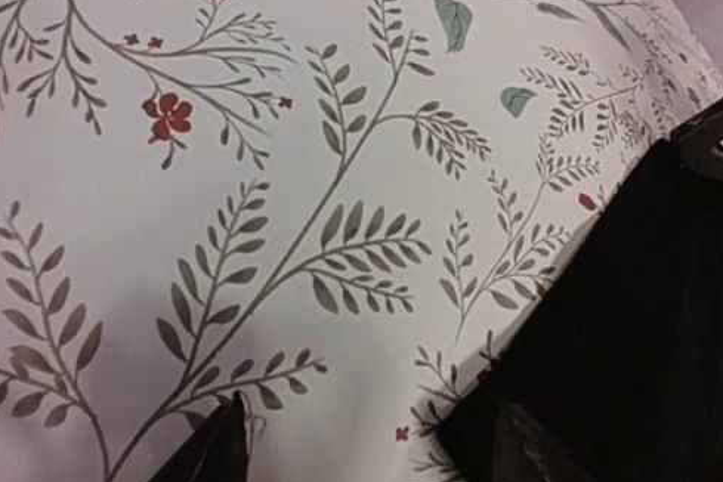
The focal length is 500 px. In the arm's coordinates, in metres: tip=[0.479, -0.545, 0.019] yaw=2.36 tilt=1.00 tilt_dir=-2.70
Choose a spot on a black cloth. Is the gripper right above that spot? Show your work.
Black cloth: pixel (670, 360)
Spot straight below the gripper: (336, 427)
Offset right in the image ~ 0.125 m
Offset up in the image ~ 0.013 m
Image right, in the arm's axes = (cos(yaw), sin(yaw)) = (cos(2.36), sin(2.36)) = (-0.710, 0.704)
Image up, in the arm's axes = (-sin(yaw), cos(yaw)) = (-0.704, -0.710)
Move = offset right * image right + offset up * image up = 0.125 * (-0.710, 0.704) + 0.013 * (-0.704, -0.710) = (-0.098, 0.079) m
Target = tip + move = (0.479, -0.545) + (-0.098, 0.079) = (0.381, -0.466) m
Length of the move = sqrt((-0.098)**2 + 0.079**2) = 0.126 m
Lined up (within 0.02 m)? 0.126 >= 0.02, so no
